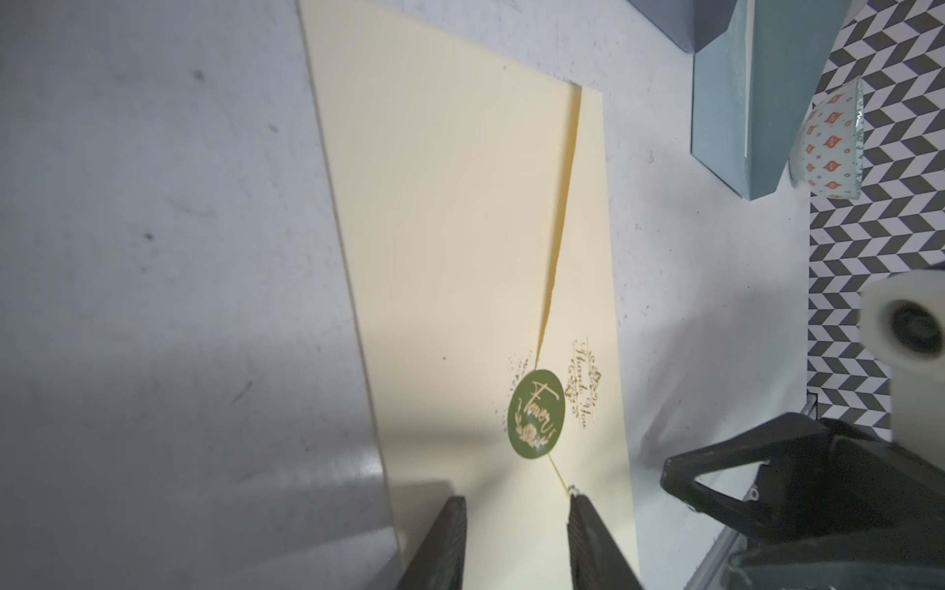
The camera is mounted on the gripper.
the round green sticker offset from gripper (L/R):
Right by 13 mm
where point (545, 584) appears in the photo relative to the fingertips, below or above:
Below
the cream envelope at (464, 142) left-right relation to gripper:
Left
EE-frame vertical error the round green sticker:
Up by 5 mm
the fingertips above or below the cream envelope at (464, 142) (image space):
Below
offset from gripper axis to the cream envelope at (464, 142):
Left by 11 mm; up by 87 mm
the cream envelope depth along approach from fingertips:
48 mm
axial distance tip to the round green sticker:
33 mm
